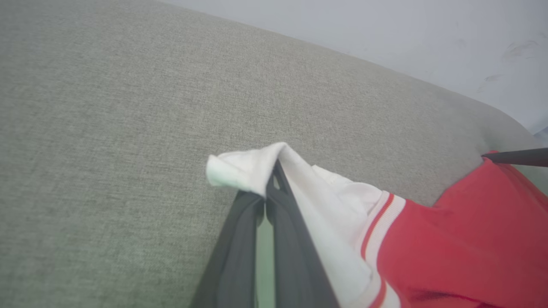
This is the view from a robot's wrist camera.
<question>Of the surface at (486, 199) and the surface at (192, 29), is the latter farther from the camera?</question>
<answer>yes</answer>
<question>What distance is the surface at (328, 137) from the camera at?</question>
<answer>19.5cm</answer>
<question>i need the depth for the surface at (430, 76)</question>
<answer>60.0cm</answer>
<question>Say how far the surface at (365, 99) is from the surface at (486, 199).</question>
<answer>16.8cm</answer>
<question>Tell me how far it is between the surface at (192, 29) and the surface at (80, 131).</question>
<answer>18.8cm</answer>
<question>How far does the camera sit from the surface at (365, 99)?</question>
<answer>26.4cm</answer>
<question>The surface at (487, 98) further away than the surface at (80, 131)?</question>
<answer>yes</answer>
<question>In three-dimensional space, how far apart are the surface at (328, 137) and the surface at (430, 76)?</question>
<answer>61.2cm</answer>
